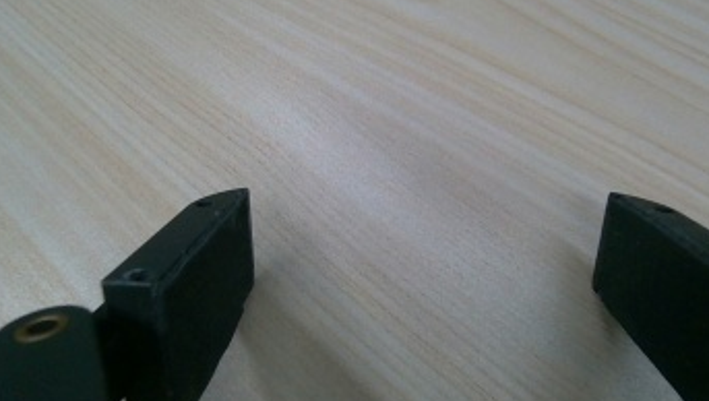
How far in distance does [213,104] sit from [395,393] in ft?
0.295

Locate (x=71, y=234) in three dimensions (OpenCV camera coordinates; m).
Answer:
(-0.068, 0.008, 0.113)

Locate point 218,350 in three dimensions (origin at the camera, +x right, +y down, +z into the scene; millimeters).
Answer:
(-22, 25, 77)

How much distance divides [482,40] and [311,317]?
9.7cm

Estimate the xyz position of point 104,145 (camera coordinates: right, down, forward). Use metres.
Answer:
(-0.067, -0.015, 0.124)

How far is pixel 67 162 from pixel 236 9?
0.069 meters

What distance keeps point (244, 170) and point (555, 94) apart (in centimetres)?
8.9

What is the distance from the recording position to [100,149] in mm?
123

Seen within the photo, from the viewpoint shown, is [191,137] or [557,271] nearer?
[557,271]

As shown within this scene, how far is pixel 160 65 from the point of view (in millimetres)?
136

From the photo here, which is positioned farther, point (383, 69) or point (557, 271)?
point (383, 69)

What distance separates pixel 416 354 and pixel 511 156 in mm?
57

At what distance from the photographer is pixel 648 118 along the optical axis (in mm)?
120

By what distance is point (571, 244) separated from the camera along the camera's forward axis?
0.104 m

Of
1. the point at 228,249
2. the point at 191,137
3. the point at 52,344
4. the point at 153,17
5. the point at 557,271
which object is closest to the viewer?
the point at 52,344

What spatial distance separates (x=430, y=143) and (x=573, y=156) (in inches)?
1.49

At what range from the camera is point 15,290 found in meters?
0.107

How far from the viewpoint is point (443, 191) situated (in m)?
0.113

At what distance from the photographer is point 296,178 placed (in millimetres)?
116

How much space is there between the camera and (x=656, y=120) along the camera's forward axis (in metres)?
0.119

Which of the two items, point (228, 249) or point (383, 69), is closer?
point (228, 249)

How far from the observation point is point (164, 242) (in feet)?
0.226

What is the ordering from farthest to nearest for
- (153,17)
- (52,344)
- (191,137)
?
(153,17) → (191,137) → (52,344)
